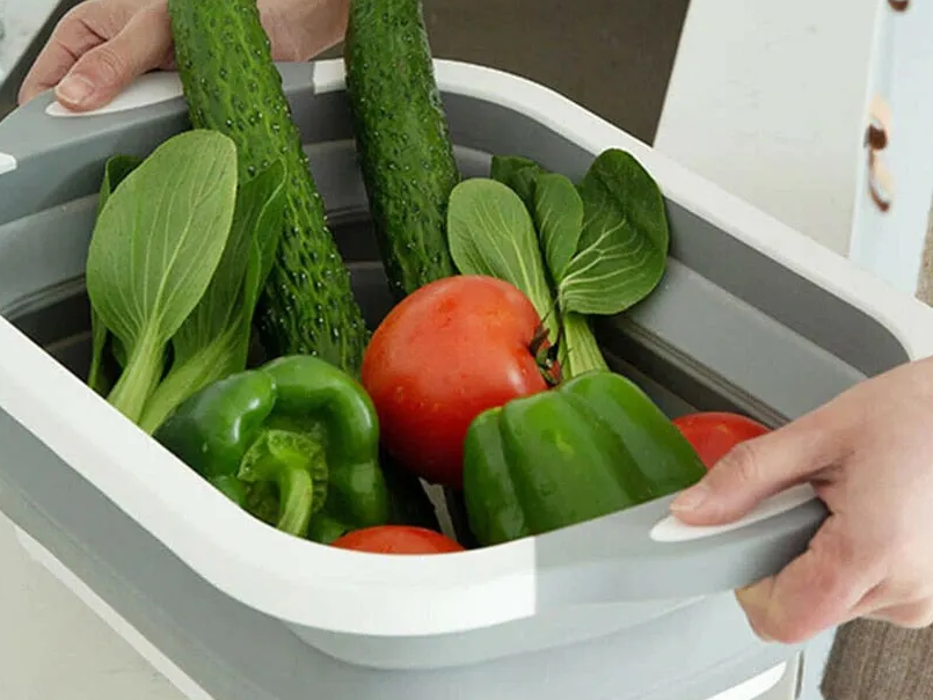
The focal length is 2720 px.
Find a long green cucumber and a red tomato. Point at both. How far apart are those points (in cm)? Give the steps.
Long green cucumber: pixel (257, 131), depth ≈ 96.8 cm
Red tomato: pixel (451, 367), depth ≈ 88.4 cm
Difference in the image plane ≈ 10.6 cm
Depth difference = 96.8 - 88.4 = 8.4 cm
Distance = √(difference in the image plane² + depth difference²) = √(10.6² + 8.4²) = 13.5 cm
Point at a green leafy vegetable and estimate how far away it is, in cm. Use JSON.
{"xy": [159, 252], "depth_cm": 91.6}
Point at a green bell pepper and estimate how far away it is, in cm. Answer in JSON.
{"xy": [570, 459], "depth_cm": 83.6}
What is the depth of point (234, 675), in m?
0.829
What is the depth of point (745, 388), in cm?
92.1
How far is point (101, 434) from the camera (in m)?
0.799
